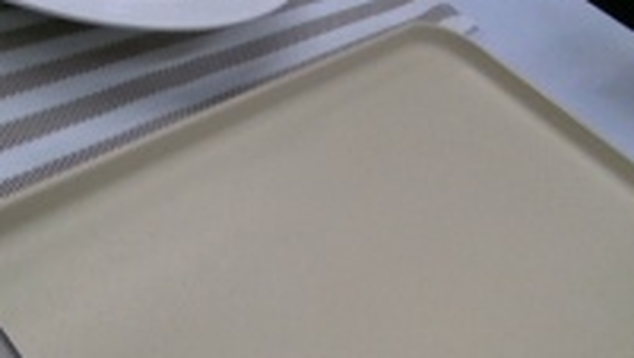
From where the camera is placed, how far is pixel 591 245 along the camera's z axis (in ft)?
1.051

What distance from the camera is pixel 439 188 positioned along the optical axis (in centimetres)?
30.5

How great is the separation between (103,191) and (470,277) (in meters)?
0.143

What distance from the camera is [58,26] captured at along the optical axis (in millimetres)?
279

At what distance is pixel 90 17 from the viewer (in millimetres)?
233

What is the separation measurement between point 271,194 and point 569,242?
0.466 feet

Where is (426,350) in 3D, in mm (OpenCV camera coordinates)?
(36, 58, 236)

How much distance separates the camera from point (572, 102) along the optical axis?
42.9cm

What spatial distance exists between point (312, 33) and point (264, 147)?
10.7 cm

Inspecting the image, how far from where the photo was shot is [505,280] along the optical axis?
280 mm

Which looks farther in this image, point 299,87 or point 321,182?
point 299,87

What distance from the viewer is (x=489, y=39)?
444 millimetres

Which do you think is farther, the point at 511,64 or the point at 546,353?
the point at 511,64

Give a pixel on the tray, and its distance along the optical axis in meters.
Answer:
[359, 302], 0.238 meters

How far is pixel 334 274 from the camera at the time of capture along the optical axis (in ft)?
0.798

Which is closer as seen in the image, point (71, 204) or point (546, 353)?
point (71, 204)

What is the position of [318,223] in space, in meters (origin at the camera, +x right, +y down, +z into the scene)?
(0.000, 0.017, 0.258)

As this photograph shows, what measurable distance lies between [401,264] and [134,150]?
107 mm
